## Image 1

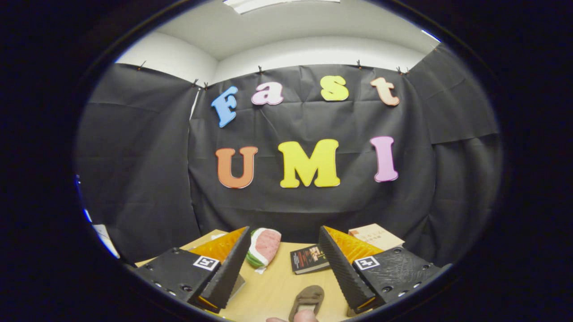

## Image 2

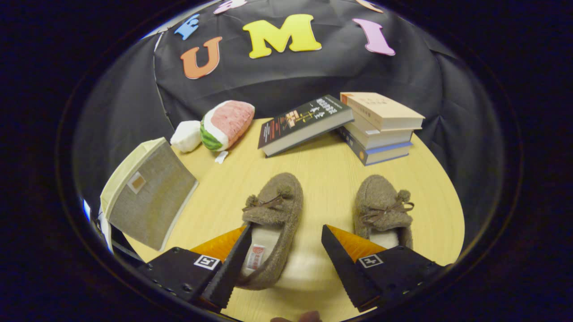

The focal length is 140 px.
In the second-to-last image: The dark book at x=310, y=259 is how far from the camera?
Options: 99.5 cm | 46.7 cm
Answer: 46.7 cm
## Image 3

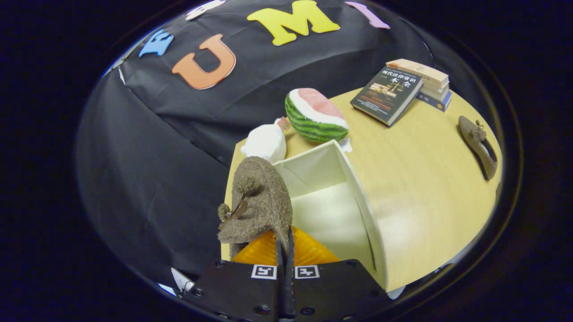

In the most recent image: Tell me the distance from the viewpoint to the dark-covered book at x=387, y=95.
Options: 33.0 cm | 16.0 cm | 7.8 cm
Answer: 33.0 cm
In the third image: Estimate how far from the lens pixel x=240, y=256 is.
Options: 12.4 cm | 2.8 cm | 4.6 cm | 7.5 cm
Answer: 7.5 cm
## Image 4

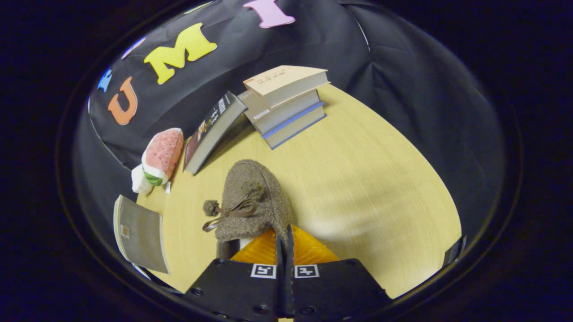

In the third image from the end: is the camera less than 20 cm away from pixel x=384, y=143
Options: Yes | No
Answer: No
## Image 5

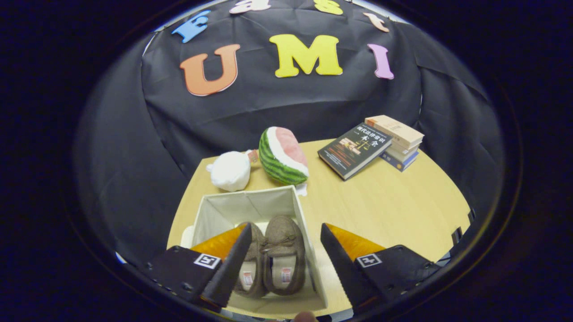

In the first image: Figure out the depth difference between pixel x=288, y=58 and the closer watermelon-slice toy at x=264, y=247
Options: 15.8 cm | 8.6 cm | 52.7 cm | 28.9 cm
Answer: 52.7 cm
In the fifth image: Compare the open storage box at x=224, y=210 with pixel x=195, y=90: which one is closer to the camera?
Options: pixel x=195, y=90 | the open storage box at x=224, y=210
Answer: the open storage box at x=224, y=210
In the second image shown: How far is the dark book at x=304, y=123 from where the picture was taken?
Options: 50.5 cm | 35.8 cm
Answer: 35.8 cm
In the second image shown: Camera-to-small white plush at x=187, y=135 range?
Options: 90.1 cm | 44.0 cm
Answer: 44.0 cm
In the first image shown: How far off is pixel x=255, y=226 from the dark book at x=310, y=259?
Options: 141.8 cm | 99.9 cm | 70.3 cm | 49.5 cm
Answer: 49.5 cm
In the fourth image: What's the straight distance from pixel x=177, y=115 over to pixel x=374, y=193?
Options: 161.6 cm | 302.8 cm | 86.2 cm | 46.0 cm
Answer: 86.2 cm
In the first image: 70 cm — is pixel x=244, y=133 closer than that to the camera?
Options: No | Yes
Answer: No
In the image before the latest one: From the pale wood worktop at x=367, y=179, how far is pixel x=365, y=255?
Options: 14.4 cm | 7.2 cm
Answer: 14.4 cm
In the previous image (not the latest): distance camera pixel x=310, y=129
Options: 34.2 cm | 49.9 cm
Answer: 34.2 cm
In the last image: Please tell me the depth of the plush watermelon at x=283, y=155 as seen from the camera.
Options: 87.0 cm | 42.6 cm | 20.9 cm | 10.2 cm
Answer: 42.6 cm
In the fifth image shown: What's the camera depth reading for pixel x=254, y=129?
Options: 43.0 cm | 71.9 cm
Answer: 71.9 cm
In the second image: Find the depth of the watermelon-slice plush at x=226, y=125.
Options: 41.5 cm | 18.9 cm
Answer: 41.5 cm
